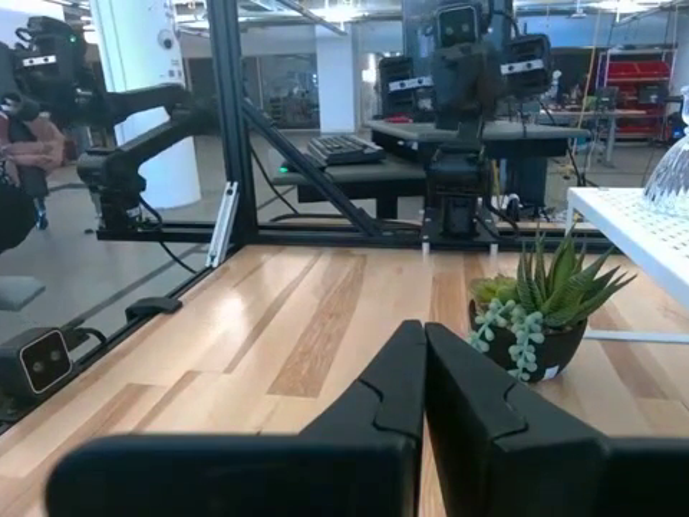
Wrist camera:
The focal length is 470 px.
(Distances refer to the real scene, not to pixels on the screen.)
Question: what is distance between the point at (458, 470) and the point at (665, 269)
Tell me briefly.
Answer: Looks like 225 mm.

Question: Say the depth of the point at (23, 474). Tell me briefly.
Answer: The point at (23, 474) sits about 335 mm away.

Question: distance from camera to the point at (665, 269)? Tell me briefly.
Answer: 236 mm, roughly.

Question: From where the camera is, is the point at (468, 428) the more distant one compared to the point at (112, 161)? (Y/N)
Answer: N.

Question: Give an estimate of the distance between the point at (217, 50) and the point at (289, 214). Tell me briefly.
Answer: Approximately 318 mm.

